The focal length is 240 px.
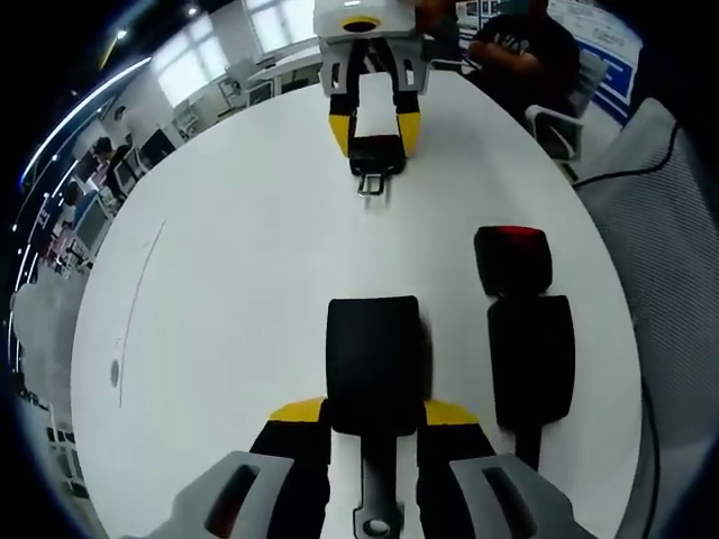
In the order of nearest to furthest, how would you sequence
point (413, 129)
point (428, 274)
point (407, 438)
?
1. point (407, 438)
2. point (428, 274)
3. point (413, 129)

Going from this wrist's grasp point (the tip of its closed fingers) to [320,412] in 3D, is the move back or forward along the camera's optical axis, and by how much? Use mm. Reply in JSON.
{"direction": "back", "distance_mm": 29}

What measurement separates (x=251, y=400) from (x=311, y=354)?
58 millimetres

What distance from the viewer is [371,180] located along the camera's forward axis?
0.200m

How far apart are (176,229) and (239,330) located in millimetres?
205

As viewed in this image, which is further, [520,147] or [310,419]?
[520,147]

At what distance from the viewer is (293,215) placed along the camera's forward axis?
200 millimetres

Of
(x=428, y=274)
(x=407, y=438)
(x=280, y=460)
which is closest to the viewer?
(x=280, y=460)

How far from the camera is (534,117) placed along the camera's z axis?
0.414 m

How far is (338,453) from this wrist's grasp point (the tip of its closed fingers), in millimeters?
50

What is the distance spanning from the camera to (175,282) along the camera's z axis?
0.639 feet

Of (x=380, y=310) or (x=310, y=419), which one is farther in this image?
(x=380, y=310)

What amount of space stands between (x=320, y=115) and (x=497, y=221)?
30.7 cm

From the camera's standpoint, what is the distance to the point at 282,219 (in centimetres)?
20.0

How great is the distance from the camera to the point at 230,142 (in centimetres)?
32.7

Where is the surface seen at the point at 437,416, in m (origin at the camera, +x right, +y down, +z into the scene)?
(0.028, 0.053, 0.082)

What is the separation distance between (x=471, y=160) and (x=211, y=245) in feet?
0.921

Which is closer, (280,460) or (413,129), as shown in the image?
(280,460)

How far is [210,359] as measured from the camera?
6.03 inches

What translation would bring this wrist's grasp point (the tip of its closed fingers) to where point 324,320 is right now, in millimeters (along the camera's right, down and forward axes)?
(-32, -34, 39)

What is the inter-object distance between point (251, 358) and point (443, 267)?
15.1 centimetres

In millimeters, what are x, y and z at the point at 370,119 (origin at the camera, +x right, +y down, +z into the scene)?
(4, -222, 267)

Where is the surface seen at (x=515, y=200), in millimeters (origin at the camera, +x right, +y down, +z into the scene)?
(133, -74, 174)

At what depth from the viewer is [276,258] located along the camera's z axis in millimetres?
182

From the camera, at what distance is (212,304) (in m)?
0.174

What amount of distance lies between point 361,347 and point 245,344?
0.320 ft

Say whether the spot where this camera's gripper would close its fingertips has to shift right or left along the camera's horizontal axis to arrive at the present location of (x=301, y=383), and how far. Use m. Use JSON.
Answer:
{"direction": "left", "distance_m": 0.045}
